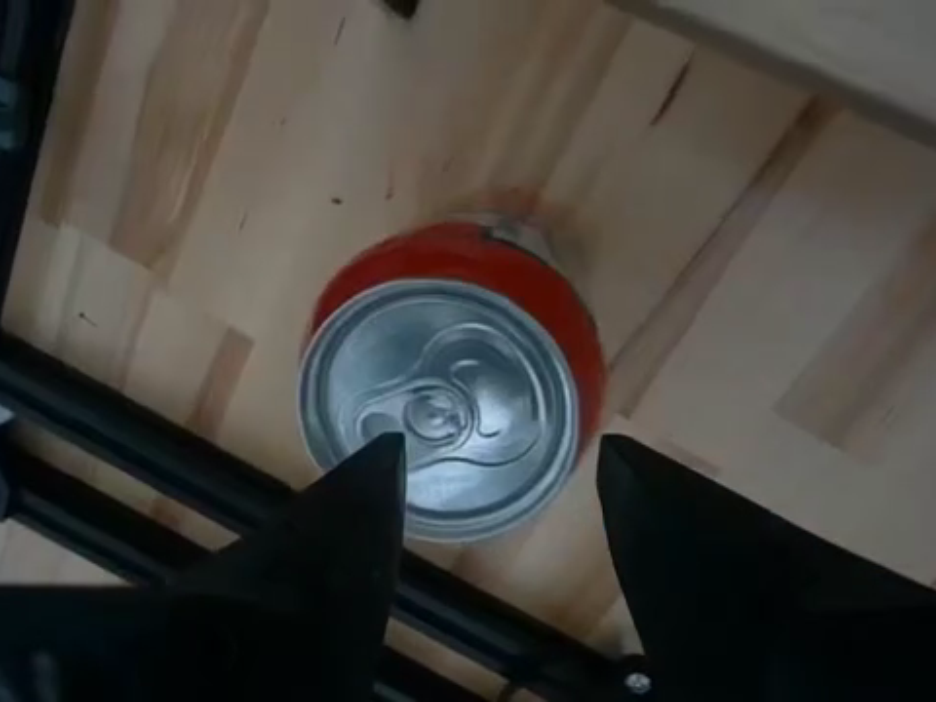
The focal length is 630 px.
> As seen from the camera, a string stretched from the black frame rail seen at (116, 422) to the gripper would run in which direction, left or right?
Right
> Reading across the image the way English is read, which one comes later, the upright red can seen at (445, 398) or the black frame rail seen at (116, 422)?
The upright red can
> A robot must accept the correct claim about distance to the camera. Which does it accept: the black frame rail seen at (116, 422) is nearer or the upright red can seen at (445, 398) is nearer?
The upright red can is nearer
